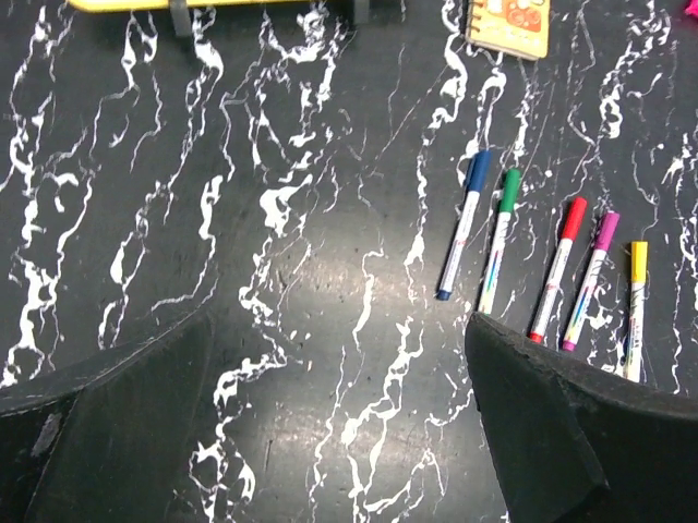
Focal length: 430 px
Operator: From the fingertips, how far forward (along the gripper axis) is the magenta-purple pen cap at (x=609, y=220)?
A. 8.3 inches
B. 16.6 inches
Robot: A
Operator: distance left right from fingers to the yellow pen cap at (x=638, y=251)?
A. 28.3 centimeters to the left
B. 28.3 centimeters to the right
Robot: B
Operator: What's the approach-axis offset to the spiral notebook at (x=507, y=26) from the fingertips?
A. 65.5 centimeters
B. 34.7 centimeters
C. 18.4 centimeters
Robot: B
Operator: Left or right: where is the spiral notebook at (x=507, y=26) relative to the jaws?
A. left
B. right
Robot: B
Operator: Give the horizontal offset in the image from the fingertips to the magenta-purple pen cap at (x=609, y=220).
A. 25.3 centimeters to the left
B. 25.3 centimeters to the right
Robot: B
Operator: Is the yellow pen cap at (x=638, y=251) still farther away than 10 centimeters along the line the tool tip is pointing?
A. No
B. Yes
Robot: B
